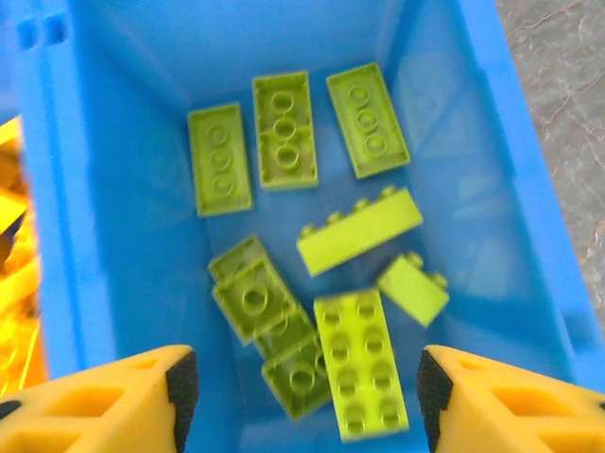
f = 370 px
Operator: If this image were displayed mirrored, would the part of the bright blue plastic bin at column 112, row 73 show up on the left or right half?
(A) left
(B) right
Robot: B
Operator: Which half of the photo should I crop off to keep the part of the bright blue plastic bin at column 112, row 73, left or right?
(A) right
(B) left
Robot: A
